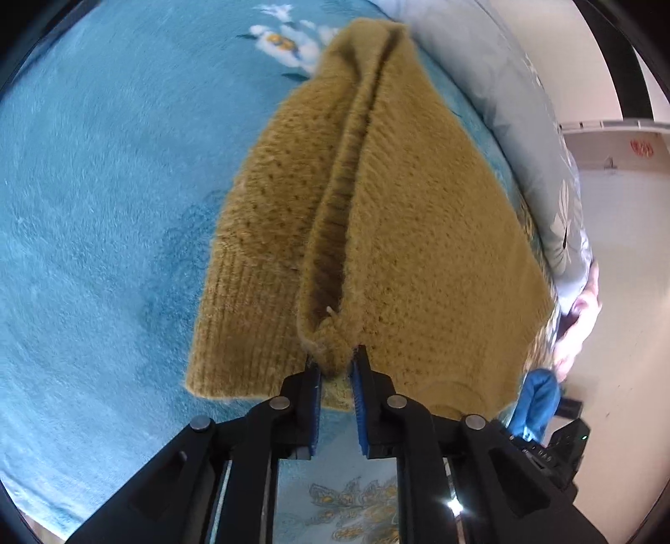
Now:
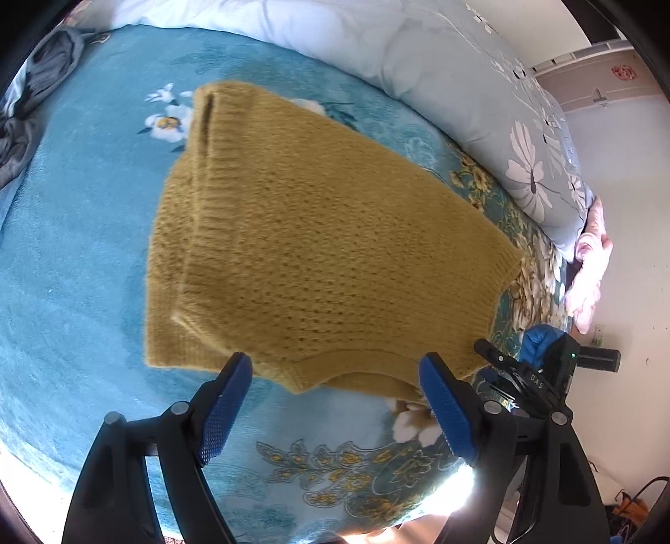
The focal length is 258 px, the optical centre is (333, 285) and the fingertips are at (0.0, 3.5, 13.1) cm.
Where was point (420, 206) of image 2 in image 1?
[507, 242]
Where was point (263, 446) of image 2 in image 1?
[317, 488]
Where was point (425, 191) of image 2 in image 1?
[511, 228]
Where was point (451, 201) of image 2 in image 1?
[523, 243]
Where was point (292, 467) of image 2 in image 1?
[338, 507]
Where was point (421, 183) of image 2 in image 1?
[510, 219]
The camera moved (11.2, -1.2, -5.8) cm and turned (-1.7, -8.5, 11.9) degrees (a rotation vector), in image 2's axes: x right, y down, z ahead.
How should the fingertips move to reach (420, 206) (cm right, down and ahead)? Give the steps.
Match in image 1: (507, 242)
Lens distortion: too large to triangulate
Depth by eye ≈ 24.3 cm
Right of the camera ≈ 8.9 cm
Down from the camera ≈ -8.0 cm
From the fingertips = (right, down, depth) - fingertips = (8.9, -8.0, 24.3) - (0.0, 3.5, 13.1) = (8.9, -11.5, 11.2) cm
Between the fingers? no
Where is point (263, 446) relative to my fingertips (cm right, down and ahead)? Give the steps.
Match in image 1: (317, 488)
Lens distortion: too large to triangulate
Depth by eye ≈ 21.2 cm
Right of the camera ≈ -6.9 cm
Down from the camera ≈ 15.9 cm
From the fingertips = (right, down, depth) - fingertips = (-6.9, 15.9, 21.2) - (0.0, 3.5, 13.1) = (-6.9, 12.4, 8.1) cm
Between the fingers? no
